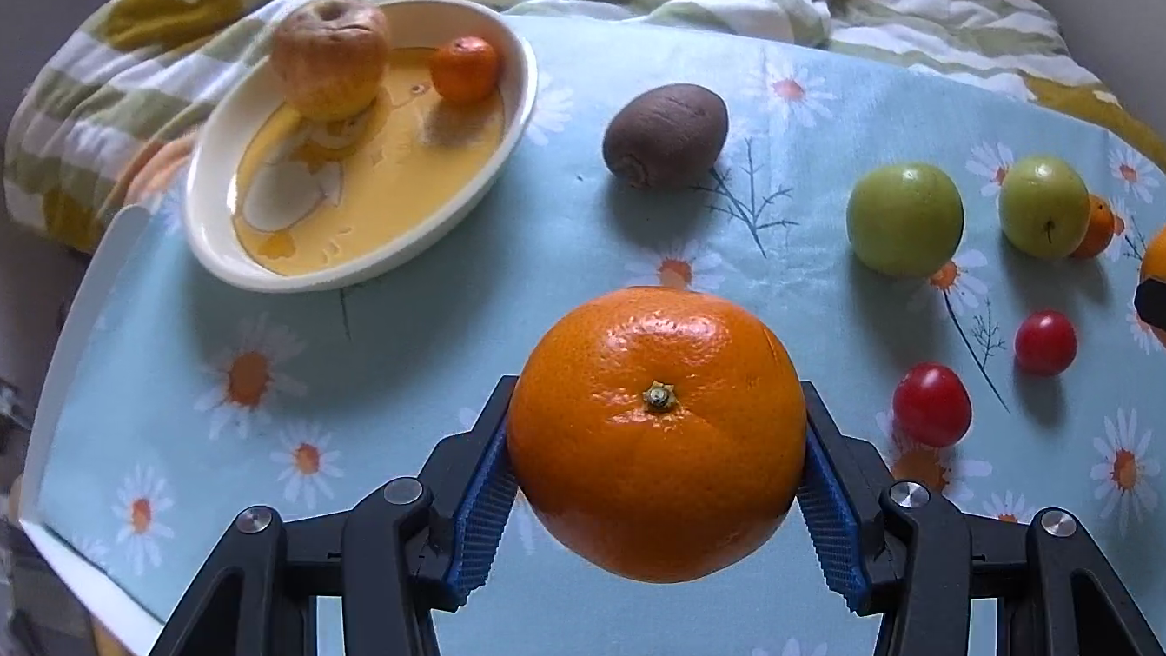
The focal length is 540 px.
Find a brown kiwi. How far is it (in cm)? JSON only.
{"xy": [667, 135], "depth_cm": 22.0}
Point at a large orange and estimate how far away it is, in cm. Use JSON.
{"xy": [659, 434], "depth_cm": 7.8}
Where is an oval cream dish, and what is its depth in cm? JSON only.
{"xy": [255, 252], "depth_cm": 20.4}
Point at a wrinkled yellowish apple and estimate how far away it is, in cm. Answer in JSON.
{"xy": [330, 56], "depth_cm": 20.8}
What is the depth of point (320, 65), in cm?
20.7
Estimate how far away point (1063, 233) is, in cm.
20.9
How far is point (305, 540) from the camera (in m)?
0.06
